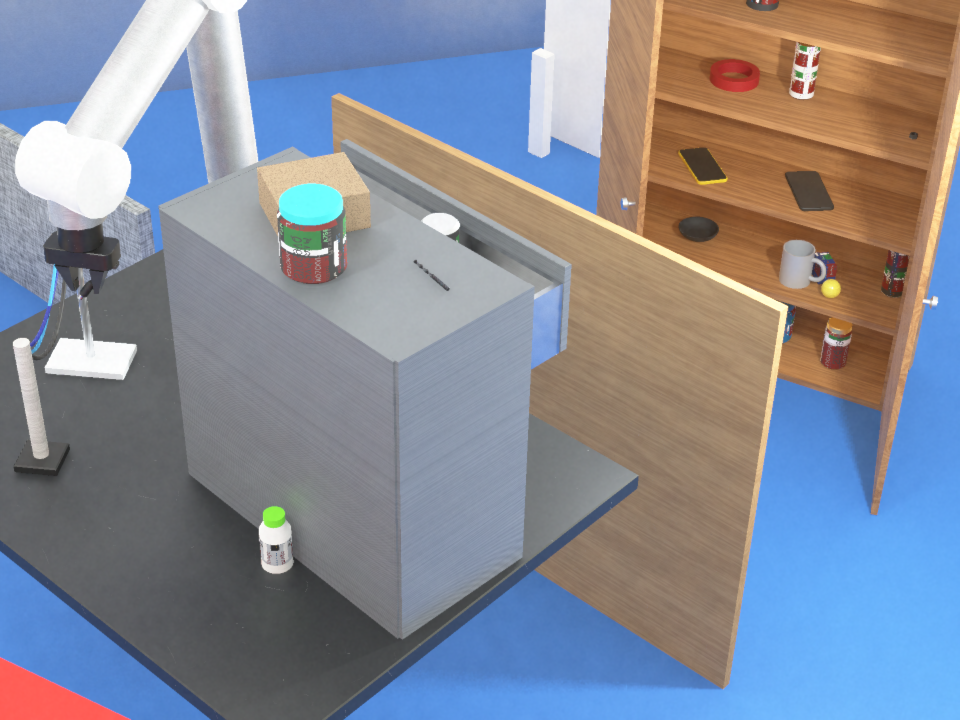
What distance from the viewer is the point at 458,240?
2262 millimetres

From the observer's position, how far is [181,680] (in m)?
2.197

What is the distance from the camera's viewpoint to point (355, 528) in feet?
7.278

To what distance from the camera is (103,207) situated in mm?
2230

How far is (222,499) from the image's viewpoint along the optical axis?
2474 millimetres

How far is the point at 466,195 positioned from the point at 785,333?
4.055ft

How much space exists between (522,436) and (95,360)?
825mm

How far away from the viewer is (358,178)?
7.232ft

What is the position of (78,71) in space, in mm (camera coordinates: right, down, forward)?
(-1159, -833, 4891)

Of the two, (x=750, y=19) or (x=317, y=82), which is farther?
(x=317, y=82)

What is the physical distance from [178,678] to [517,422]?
552 millimetres

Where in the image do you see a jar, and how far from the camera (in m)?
[312, 233], 2.055 m

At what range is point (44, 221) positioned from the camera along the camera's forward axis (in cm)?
395.3

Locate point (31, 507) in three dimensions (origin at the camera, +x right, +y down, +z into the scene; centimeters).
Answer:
(-65.0, 21.4, 245.6)

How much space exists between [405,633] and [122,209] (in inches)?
67.77

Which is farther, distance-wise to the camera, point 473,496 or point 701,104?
point 701,104

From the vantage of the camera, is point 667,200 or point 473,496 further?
point 667,200

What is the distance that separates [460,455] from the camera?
2162 millimetres
